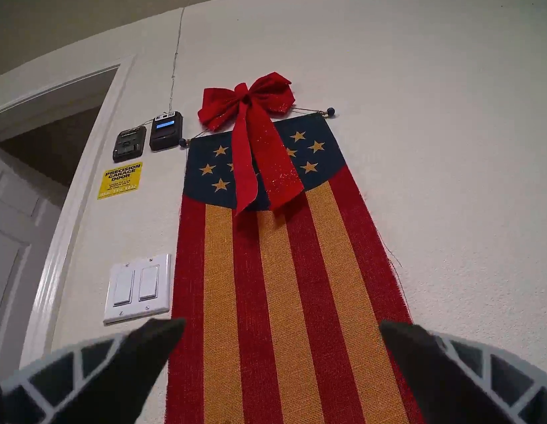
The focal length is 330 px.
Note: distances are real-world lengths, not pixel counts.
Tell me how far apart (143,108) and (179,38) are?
557mm

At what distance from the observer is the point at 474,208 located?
53.3 cm

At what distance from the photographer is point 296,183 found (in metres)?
0.59

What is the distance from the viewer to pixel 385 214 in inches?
21.91

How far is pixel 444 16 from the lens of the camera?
1.11m

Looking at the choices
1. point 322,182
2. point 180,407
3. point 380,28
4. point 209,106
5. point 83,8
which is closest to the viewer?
point 180,407

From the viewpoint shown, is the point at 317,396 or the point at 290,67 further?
the point at 290,67

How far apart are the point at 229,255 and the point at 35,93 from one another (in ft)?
4.38

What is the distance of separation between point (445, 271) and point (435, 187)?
178 mm

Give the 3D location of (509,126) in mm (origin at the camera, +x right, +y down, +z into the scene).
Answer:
(518, -195, 661)

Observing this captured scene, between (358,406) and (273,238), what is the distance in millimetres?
287

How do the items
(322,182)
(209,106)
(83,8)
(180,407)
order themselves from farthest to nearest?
(83,8)
(209,106)
(322,182)
(180,407)

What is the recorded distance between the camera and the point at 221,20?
4.590 feet

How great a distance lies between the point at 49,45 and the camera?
1667mm

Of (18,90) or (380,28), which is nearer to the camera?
(380,28)

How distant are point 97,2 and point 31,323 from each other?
173.8cm

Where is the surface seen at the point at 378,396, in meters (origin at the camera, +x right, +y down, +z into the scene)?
(0.128, 0.225, 0.365)

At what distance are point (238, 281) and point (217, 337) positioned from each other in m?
0.10

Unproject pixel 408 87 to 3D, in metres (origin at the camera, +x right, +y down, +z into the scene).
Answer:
(0.342, -0.321, 0.812)

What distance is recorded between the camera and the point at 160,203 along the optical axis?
667 millimetres

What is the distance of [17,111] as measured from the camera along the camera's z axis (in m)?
1.29

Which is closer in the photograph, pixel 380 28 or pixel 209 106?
pixel 209 106

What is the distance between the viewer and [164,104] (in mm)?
951
